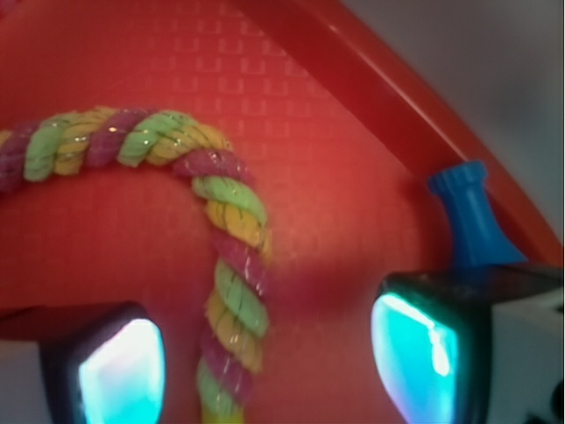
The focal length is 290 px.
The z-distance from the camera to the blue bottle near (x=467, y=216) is 8.6 centimeters.
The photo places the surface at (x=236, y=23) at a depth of 10.3 centimeters.
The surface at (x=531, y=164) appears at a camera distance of 11.3 centimeters.
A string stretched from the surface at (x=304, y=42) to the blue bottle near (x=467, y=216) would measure 7.9 centimeters.
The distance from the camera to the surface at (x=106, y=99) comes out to 9.5 centimeters.
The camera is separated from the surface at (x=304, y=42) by 10.0 centimeters.
